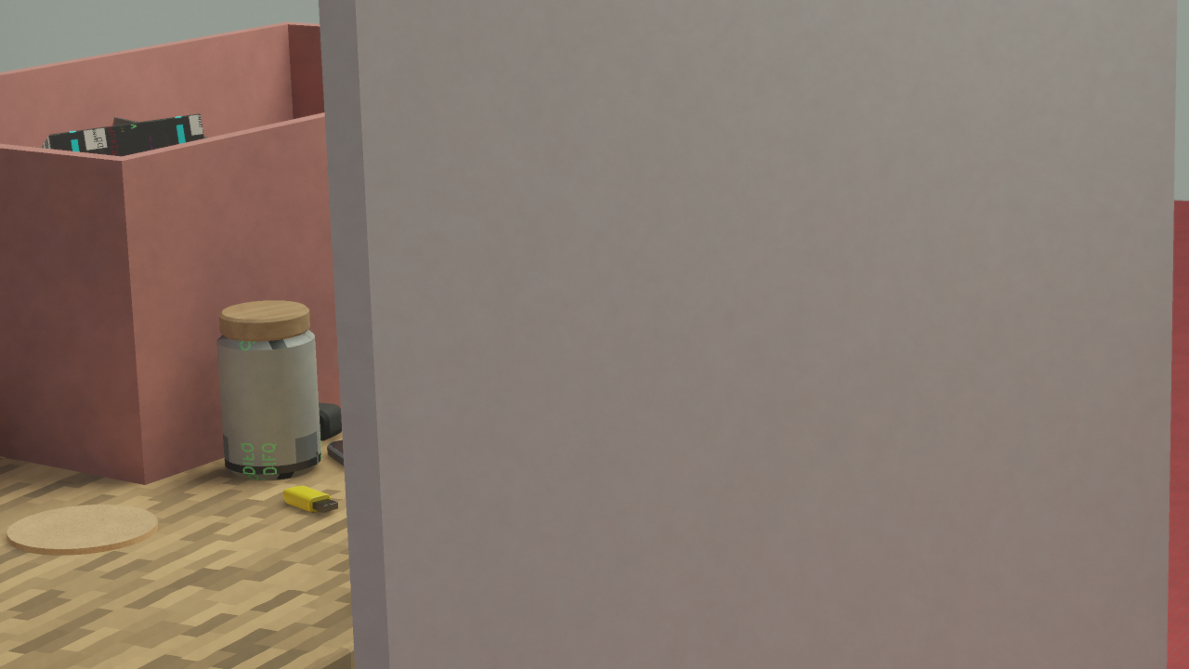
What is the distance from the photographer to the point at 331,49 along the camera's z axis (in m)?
1.294

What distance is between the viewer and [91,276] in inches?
74.20

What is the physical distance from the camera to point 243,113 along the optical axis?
249.6cm

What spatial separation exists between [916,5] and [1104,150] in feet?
1.393

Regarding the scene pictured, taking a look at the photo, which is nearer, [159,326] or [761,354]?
[761,354]

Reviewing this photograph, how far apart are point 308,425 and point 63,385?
17.3 centimetres

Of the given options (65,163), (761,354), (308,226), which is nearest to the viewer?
(761,354)

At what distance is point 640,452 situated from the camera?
157.1 centimetres

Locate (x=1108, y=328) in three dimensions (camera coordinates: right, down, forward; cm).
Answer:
(41.6, -0.5, 229.1)

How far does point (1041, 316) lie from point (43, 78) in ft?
2.707

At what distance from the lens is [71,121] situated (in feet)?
7.648

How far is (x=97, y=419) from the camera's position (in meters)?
1.910

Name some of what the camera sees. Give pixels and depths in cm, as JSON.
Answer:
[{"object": "coaster", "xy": [82, 530], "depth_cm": 178.7}, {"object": "jar", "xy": [268, 390], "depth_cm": 187.7}]

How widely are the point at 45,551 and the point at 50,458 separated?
0.204 metres

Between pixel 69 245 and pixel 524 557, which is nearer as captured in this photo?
pixel 524 557

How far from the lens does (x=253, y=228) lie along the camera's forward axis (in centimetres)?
195.3

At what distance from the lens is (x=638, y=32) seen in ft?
5.013

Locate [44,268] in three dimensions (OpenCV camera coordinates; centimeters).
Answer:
(-37.1, -4.5, 191.1)
